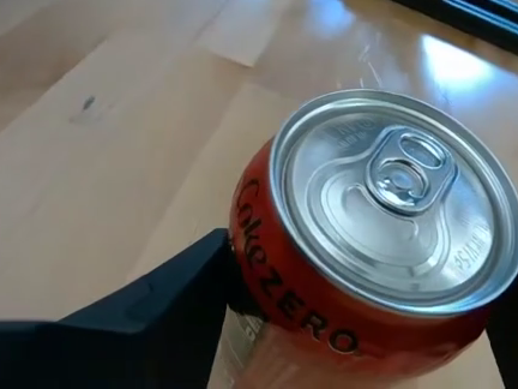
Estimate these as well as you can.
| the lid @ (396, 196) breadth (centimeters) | 5.5 |
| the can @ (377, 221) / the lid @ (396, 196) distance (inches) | 0.3 |
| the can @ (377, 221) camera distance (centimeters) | 7.8 |
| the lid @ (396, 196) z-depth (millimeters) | 81 |
